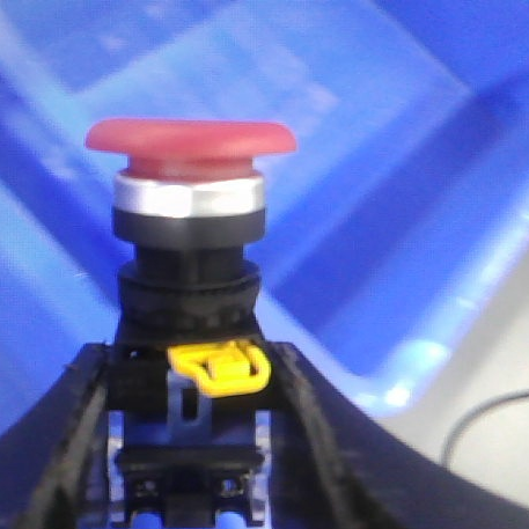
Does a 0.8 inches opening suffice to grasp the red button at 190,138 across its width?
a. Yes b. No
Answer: a. Yes
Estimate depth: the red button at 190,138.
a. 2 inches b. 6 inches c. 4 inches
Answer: c. 4 inches
